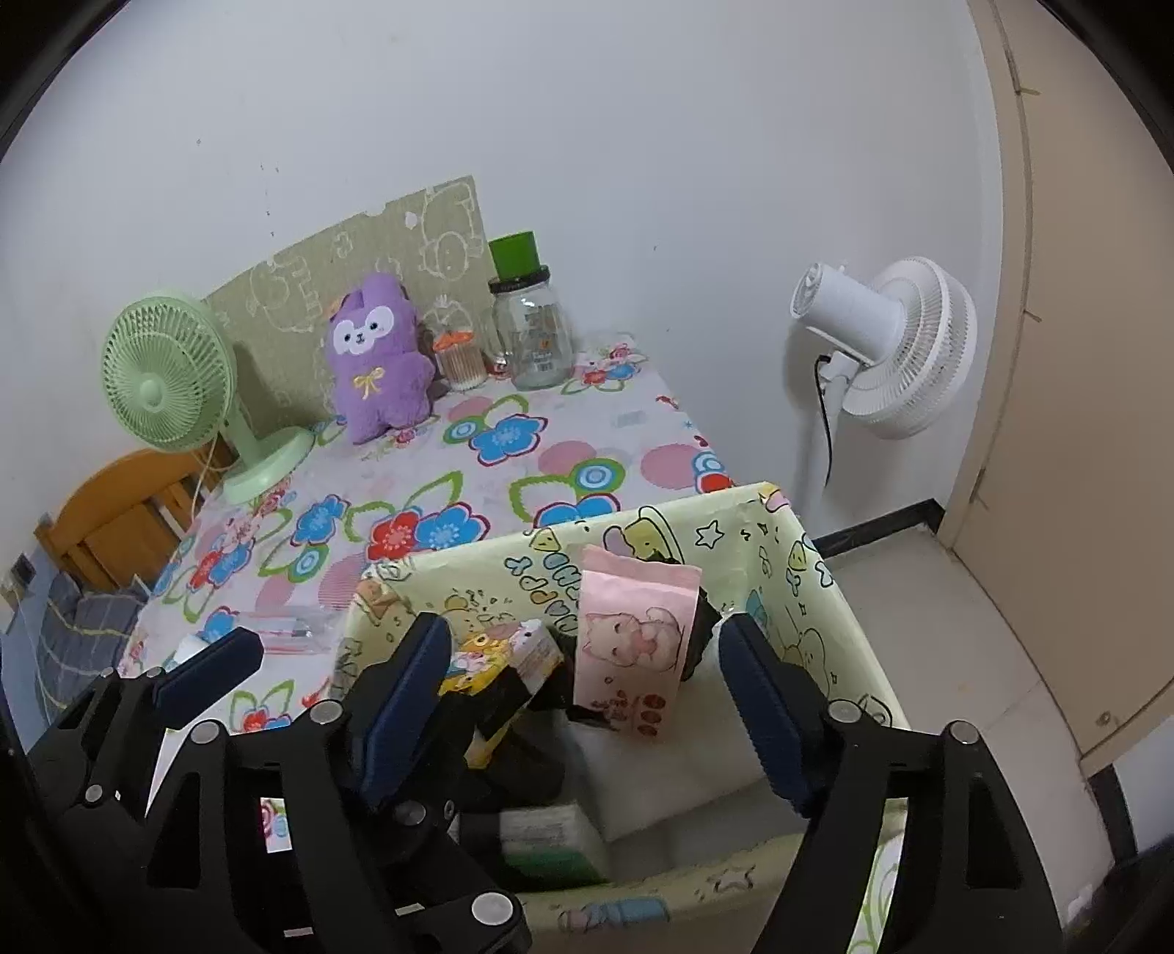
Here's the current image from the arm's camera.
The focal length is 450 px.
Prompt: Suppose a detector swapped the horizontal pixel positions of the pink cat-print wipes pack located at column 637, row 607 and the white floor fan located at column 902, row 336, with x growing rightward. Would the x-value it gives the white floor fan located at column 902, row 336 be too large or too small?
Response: Too small

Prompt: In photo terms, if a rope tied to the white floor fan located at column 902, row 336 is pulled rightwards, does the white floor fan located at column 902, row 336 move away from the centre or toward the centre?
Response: Away from the centre

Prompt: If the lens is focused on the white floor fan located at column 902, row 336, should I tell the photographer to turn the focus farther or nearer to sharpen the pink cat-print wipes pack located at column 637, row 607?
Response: Nearer

